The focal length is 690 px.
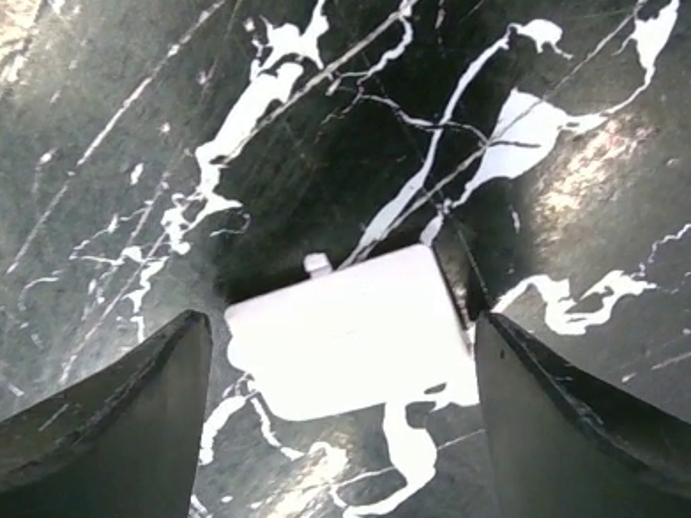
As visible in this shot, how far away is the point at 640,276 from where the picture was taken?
5.84 inches

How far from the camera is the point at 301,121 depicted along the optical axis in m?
0.14

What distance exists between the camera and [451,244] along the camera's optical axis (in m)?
0.15

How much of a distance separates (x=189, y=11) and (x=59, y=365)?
95mm

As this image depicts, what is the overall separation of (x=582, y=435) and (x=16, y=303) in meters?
0.13

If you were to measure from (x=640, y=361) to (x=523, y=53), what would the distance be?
0.258ft

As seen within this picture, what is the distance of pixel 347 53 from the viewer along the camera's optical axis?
0.13m

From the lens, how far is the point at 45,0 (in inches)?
4.98

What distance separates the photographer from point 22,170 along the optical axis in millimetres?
145

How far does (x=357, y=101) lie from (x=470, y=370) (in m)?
0.07

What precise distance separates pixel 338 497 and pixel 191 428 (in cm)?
7.3

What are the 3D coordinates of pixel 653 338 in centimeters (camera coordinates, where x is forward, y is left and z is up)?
(15.6, -7.0, -1.8)

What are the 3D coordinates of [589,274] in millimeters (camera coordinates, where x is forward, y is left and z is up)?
(149, -53, -3)

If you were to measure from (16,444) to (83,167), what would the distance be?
0.08 meters

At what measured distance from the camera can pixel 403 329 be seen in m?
0.15

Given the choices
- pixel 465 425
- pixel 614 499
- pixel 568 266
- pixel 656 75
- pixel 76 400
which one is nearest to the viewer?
pixel 614 499

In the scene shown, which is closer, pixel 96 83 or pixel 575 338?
pixel 96 83

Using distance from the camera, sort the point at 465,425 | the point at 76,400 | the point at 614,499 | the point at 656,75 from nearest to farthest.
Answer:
the point at 614,499, the point at 76,400, the point at 656,75, the point at 465,425

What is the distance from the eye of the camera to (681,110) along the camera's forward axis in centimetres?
12.9

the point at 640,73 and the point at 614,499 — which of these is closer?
the point at 614,499

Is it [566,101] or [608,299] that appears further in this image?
[608,299]

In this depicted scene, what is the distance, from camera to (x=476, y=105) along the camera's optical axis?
13.1 centimetres

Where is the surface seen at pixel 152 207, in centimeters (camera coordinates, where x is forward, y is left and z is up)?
(14.7, 4.1, 1.1)
